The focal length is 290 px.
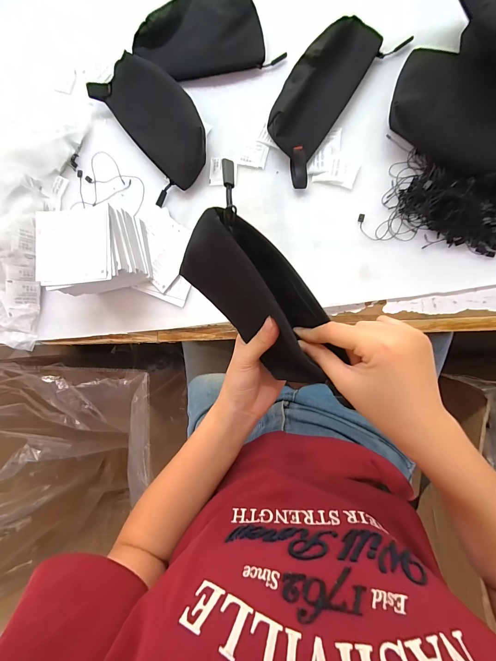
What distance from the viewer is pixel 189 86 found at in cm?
43.3

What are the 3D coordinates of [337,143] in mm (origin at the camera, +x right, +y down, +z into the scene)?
(123, -257, 395)

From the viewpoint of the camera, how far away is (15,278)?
1.431 feet

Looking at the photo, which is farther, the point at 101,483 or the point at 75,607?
the point at 101,483

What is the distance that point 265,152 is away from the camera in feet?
1.359

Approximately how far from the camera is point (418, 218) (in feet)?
1.236

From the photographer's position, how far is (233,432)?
308 mm

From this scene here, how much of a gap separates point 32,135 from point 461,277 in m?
0.646

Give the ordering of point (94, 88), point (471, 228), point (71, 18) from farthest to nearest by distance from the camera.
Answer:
point (71, 18) → point (94, 88) → point (471, 228)

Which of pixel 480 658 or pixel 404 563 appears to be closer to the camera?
pixel 480 658

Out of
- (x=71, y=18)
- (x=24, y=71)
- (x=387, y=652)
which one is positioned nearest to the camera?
(x=387, y=652)

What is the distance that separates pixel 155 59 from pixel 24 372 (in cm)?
67.6

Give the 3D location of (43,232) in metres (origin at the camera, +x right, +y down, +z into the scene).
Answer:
(-0.270, -0.129, 0.380)

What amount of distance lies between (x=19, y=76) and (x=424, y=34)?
661 mm

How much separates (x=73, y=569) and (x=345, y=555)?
0.714 ft

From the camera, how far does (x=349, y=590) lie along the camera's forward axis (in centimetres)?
19.8

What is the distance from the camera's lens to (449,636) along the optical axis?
0.583 ft

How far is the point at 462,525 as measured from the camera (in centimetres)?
26.0

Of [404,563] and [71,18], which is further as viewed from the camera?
[71,18]

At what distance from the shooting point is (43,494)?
0.776m

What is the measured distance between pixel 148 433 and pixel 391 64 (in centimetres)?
73.8

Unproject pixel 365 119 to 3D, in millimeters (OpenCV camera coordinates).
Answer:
(161, -290, 395)

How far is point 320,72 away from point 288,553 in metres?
0.536
